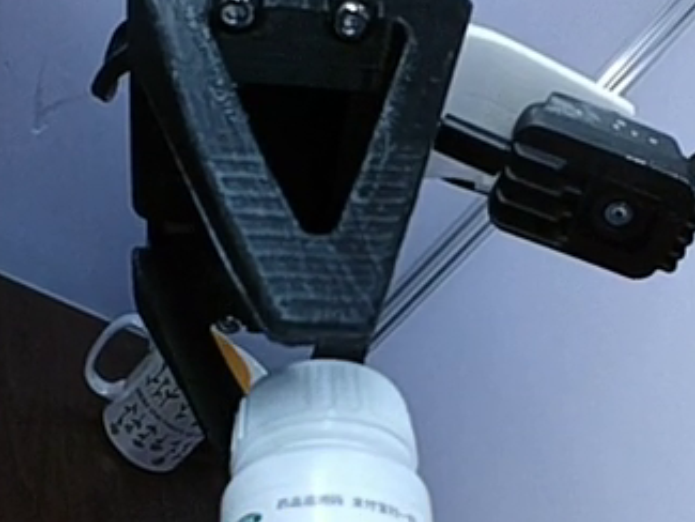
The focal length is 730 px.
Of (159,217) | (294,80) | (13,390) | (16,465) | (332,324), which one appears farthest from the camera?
(13,390)

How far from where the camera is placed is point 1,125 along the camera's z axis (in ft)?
2.105

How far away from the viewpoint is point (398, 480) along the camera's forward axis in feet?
0.321

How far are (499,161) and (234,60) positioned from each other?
0.253ft

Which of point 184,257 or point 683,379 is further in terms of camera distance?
point 683,379

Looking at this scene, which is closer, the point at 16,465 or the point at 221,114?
the point at 221,114

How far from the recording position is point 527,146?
0.554ft

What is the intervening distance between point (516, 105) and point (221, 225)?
0.346 feet

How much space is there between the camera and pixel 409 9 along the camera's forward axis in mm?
128

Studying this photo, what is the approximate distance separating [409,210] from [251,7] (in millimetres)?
49

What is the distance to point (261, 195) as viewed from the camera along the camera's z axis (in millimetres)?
104

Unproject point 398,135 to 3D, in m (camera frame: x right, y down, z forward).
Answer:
(0.008, -0.020, 0.116)

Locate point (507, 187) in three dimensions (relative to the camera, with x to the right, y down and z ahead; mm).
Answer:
(39, -18, 175)

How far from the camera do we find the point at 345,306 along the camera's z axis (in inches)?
3.86

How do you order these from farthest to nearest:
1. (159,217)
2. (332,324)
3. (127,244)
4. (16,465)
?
1. (127,244)
2. (16,465)
3. (159,217)
4. (332,324)

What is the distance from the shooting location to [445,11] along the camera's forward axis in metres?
0.130

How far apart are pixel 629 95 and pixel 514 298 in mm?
298

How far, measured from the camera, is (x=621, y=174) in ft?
0.543

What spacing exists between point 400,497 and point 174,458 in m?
0.563

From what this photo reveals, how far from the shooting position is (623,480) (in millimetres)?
667

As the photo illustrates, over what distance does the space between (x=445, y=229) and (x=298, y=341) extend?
852mm

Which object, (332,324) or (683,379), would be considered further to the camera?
(683,379)

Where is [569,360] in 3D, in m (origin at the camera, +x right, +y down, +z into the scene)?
(0.244, 0.107, 0.766)
